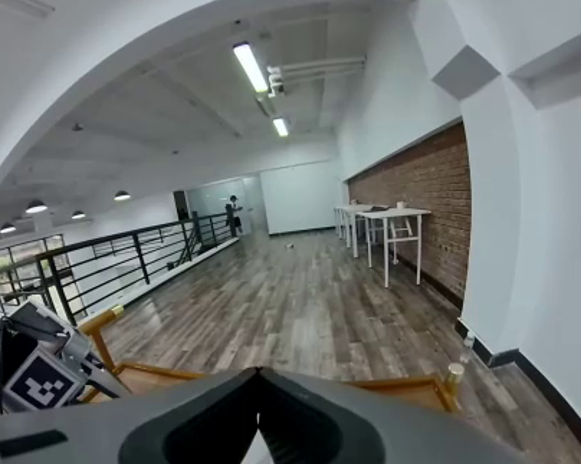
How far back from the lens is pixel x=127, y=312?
Roughly 2.13 m.
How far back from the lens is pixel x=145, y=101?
Roughly 2.91 m.
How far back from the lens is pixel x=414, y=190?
Roughly 2.32 m.
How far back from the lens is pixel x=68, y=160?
Roughly 3.15 m.
